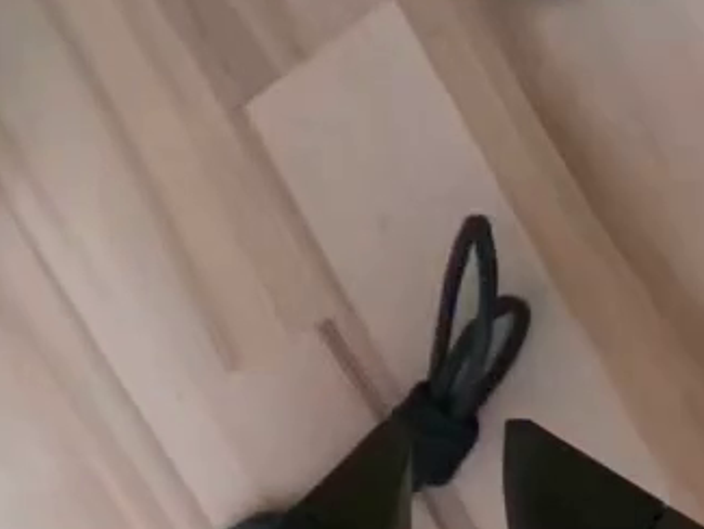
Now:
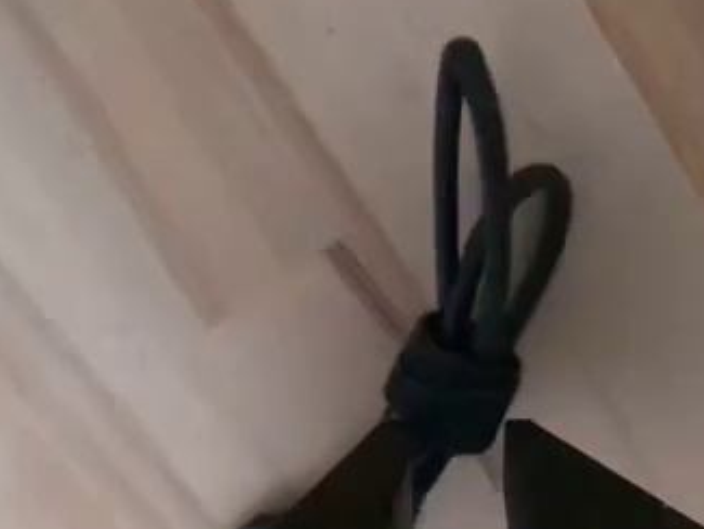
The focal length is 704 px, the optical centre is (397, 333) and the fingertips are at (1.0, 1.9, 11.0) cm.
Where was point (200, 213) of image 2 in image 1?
[231, 290]
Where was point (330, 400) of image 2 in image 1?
[311, 436]
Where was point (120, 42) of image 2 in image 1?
[190, 168]
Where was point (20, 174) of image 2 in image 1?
[103, 248]
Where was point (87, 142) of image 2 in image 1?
[157, 232]
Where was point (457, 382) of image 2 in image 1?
[434, 431]
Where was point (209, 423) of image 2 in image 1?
[219, 447]
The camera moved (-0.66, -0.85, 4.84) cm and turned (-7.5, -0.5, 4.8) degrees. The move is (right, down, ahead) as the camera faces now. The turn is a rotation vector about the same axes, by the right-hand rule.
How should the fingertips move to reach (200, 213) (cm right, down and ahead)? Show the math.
Same point in image 1: (231, 290)
Lens distortion: small
Corrected for the turn = (231, 290) rotated by (7.5, 0.5, -4.8) degrees = (228, 211)
Parallax in x = 228 - 200 = 28 px
Pixels from centre = 228 - 397 = -169 px
Depth = (focal length × move right - pixels from centre × move ahead) / parallax = (704 × (-0.66) - (-169) × 4.84) / 28 = (-464.64 - (-817.96)) / 28 = 353.32 / 28 = 12.6 cm
Right of the camera = (x - centre x) × depth / focal length = (200 - 397) × 12.6 / 704 = -3.5 cm
Down from the camera = (y - centre y) × depth / focal length = (213 - 333) × 12.6 / 704 = -2.1 cm
From the fingertips = (right, down, depth) - fingertips = (-3.5, -2.1, 12.6) - (1.0, 1.9, 11.0) = (-4.5, -4.0, 1.6) cm
Between the fingers? no
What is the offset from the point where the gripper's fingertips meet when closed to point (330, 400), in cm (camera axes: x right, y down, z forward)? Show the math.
Same point in image 1: (311, 436)
Lens distortion: small
Corrected for the turn = (311, 436) rotated by (7.5, 0.5, -4.8) degrees = (323, 350)
Parallax in y = 350 - 400 = -50 px
Pixels from centre = 350 - 333 = 17 px
Depth = (focal length × move down - pixels from centre × move ahead) / parallax = (704 × (-0.85) - 17 × 4.84) / (-50) = (-598.4 - 82.28) / (-50) = -680.68 / (-50) = 13.6 cm
Right of the camera = (x - centre x) × depth / focal length = (330 - 397) × 13.6 / 704 = -1.3 cm
Down from the camera = (y - centre y) × depth / focal length = (400 - 333) × 13.6 / 704 = 1.3 cm
From the fingertips = (right, down, depth) - fingertips = (-1.3, 1.3, 13.6) - (1.0, 1.9, 11.0) = (-2.3, -0.6, 2.6) cm
Between the fingers? no
